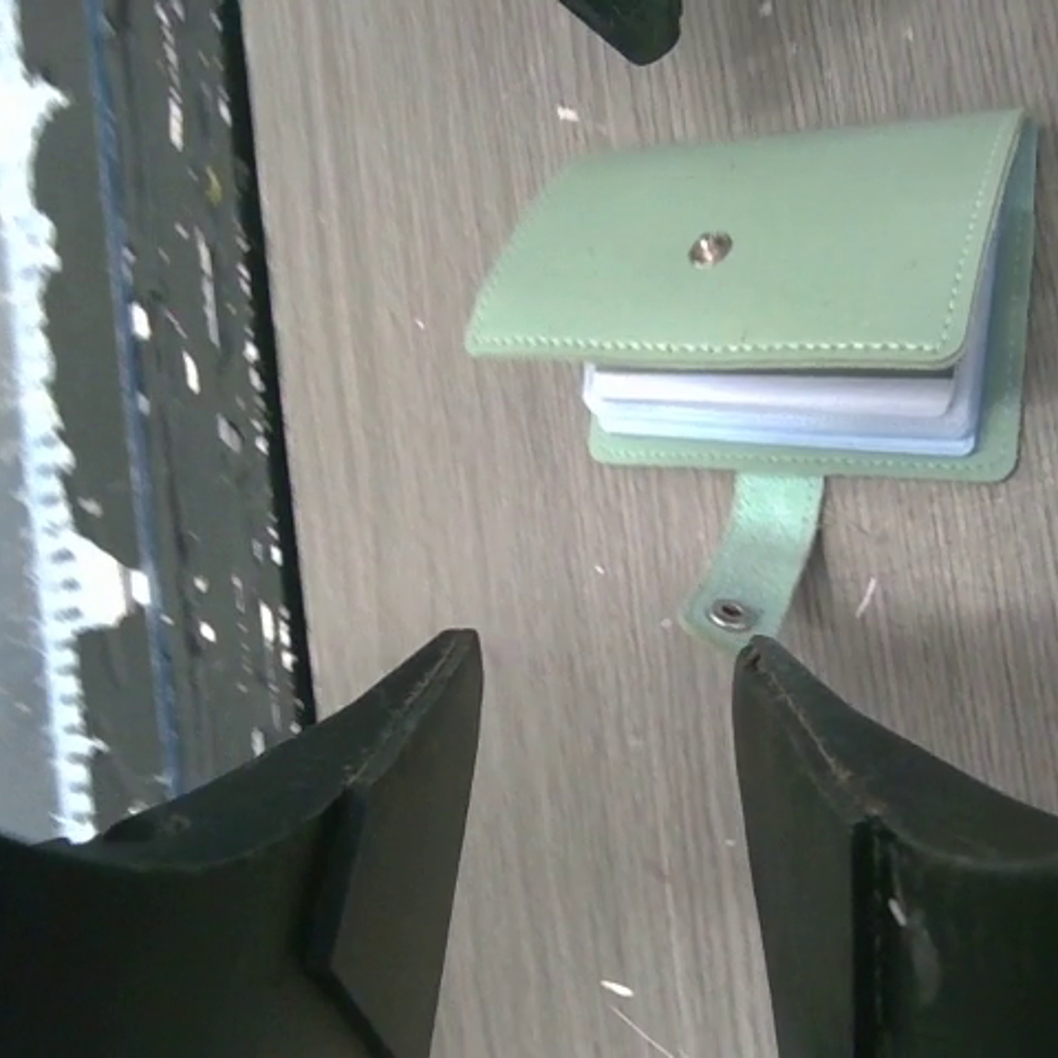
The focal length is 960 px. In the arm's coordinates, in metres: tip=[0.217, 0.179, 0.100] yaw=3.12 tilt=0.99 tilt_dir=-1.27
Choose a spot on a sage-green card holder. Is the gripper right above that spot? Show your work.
Sage-green card holder: pixel (814, 254)
Going straight down, the gripper lands at: (770, 628)
Error right in the image ≈ 0.024 m
Error up in the image ≈ 0.074 m
Image right, in the arm's axes = (cos(yaw), sin(yaw)) = (cos(3.12), sin(3.12)) = (-1.000, 0.022)
Image up, in the arm's axes = (-sin(yaw), cos(yaw)) = (-0.022, -1.000)
Move = error right × image right + error up × image up = 0.024 × (-1.000, 0.022) + 0.074 × (-0.022, -1.000) = (-0.026, -0.073) m
Target = tip + move = (0.217, 0.179) + (-0.026, -0.073) = (0.191, 0.106) m
Distance to move = √((-0.026)² + (-0.073)²) = 0.077 m
Lined up (within 0.02 m)? 0.077 ≥ 0.02, so no
